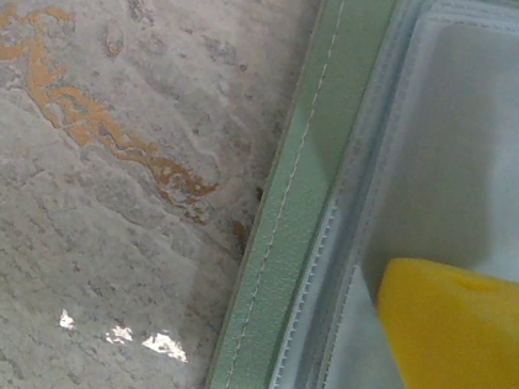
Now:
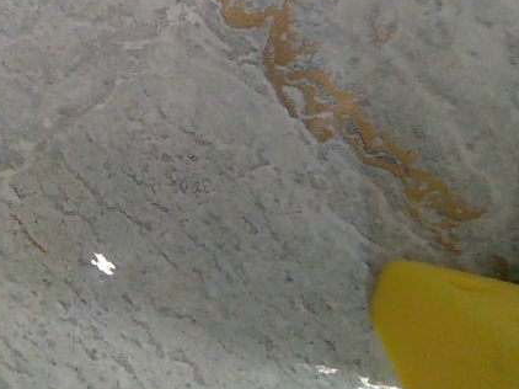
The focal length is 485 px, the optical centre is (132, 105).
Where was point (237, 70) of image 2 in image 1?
[7, 95]
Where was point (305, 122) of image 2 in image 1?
[66, 130]
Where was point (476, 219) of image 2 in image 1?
[212, 192]
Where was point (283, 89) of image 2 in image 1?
[45, 105]
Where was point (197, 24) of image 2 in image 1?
out of view
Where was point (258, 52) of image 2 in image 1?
[21, 77]
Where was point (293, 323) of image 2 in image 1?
[86, 307]
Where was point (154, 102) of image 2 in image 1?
out of view
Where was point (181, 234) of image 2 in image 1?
out of view
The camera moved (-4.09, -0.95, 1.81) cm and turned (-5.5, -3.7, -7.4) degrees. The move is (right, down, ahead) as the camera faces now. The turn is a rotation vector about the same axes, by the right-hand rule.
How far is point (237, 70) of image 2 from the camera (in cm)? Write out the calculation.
Match in image 1: (7, 95)
Lens distortion: small
Corrected for the turn = (7, 95) rotated by (5.5, 3.7, 7.4) degrees = (44, 35)
Disparity in x = 44 − 237 = -193 px
Pixels from centre = 44 − 132 = -88 px
Depth = (focal length × move right − pixels from centre × move ahead) ÷ disparity = (485 × (-4.09) − (-88) × 1.81) ÷ (-193) = (-1983.65 − (-159.28)) ÷ (-193) = -1824.37 ÷ (-193) = 9.5 cm
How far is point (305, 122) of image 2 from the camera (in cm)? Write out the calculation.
Match in image 1: (66, 130)
Lens distortion: small
Corrected for the turn = (66, 130) rotated by (5.5, 3.7, 7.4) degrees = (98, 77)
Disparity in x = 98 − 305 = -207 px
Pixels from centre = 98 − 132 = -34 px
Depth = (focal length × move right − pixels from centre × move ahead) ÷ disparity = (485 × (-4.09) − (-34) × 1.81) ÷ (-207) = (-1983.65 − (-61.54)) ÷ (-207) = -1922.11 ÷ (-207) = 9.3 cm
